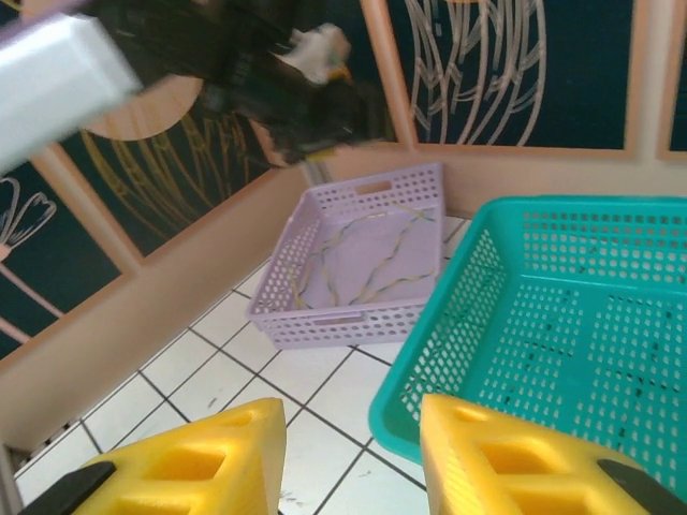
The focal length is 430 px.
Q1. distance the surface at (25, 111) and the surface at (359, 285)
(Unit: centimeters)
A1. roughly 46.7cm

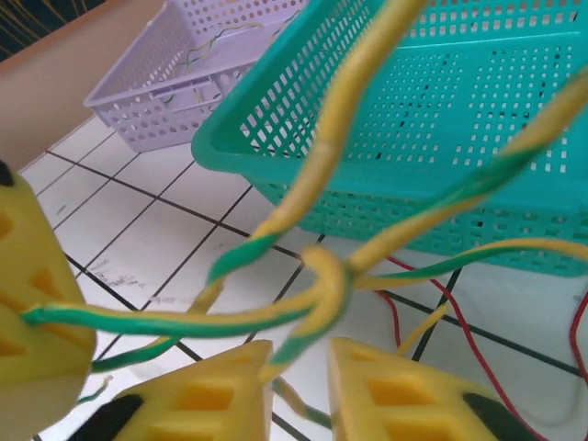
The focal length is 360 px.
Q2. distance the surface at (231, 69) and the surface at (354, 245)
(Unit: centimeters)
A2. roughly 21.1cm

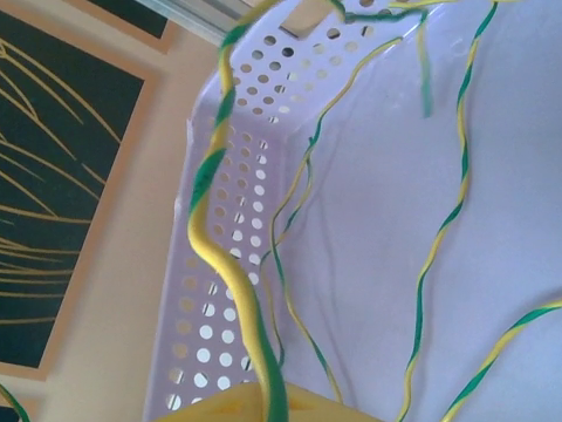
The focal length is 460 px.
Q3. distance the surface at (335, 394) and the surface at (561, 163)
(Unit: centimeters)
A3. roughly 15.1cm

